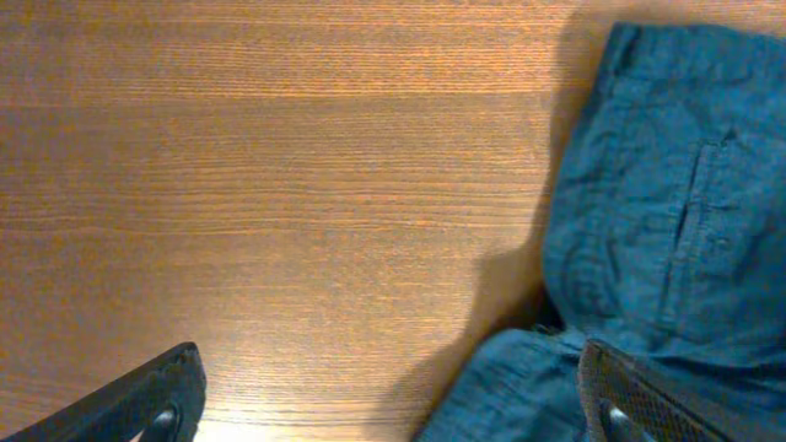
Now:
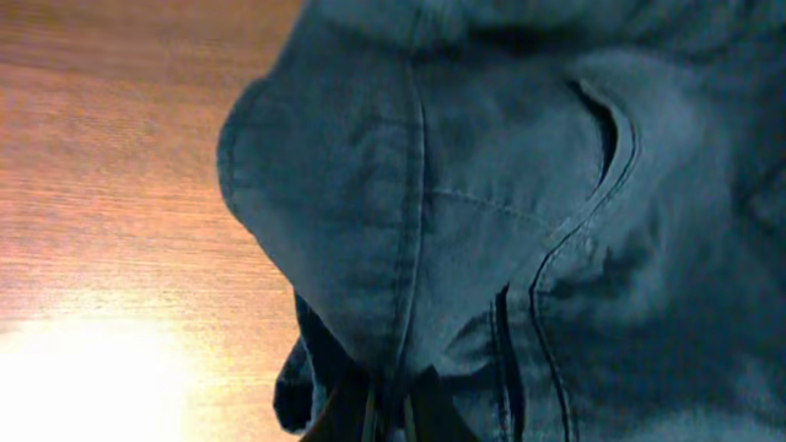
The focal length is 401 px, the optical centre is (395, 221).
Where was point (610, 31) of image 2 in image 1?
[650, 357]
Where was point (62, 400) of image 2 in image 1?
out of view
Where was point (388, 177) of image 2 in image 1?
out of view
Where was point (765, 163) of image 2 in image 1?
out of view
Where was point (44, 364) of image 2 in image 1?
out of view
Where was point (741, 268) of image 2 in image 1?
out of view
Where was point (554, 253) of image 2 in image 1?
out of view
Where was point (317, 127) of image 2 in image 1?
out of view
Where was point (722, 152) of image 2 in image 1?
out of view
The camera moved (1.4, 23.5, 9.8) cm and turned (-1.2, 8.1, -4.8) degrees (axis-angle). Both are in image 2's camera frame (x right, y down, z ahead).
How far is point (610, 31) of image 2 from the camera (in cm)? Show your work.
In image 1: (650, 357)
Lens distortion: small
Corrected for the turn = (650, 357) rotated by (1.2, -8.1, 4.8) degrees = (565, 355)
Disparity in y = 355 - 31 = 324 px
Pixels from centre = 355 - 221 = 134 px
Depth = (focal length · move down - pixels from centre · move ahead) / disparity = (401 · 23.5 - 134 · 9.8) / 324 = (9423.5 - 1313.2) / 324 = 8110.3 / 324 = 25.0 cm
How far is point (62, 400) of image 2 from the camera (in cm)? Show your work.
In image 1: out of view, so can't triangulate
Depth ≈ 23.3 cm
